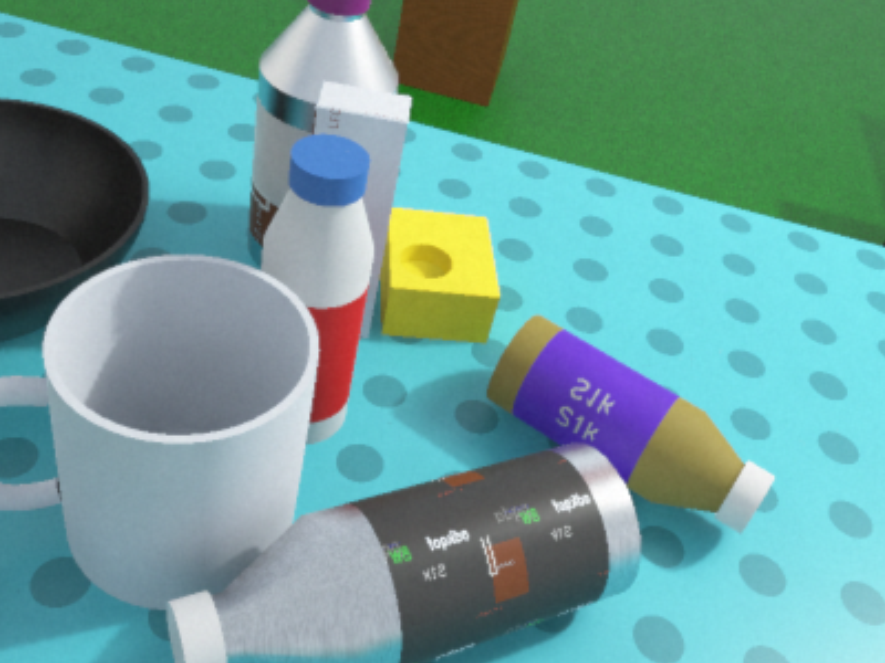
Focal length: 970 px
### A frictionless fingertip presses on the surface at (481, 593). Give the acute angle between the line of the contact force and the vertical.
53°

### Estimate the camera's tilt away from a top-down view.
48°

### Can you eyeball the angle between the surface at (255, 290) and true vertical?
1°

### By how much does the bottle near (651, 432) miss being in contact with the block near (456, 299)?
2.5 cm

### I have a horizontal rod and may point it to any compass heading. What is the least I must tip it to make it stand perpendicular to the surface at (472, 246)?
90°

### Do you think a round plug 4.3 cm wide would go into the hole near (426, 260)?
no

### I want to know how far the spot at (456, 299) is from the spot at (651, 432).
12.2 cm

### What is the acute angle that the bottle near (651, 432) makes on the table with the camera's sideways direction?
35°

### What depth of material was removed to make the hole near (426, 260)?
1.2 cm

